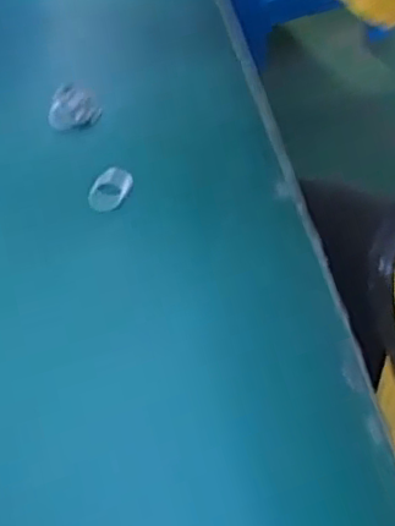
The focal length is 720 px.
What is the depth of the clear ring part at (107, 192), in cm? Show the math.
Endpoints: (124, 169), (95, 212)
Real size ~ 3.0 cm
Size in the image = sqrt((124 - 95)**2 + (212 - 169)**2) = 52 px
Distance from the camera = focal length * real size / size in the image = 720 * 3.0 / 52 = 41.5 cm
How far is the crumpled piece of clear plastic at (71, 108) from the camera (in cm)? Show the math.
Endpoints: (48, 112), (101, 112)
Real size ~ 3.3 cm
Size in the image = 101 - 48 = 53 px
Distance from the camera = focal length * real size / size in the image = 720 * 3.3 / 53 = 44.8 cm
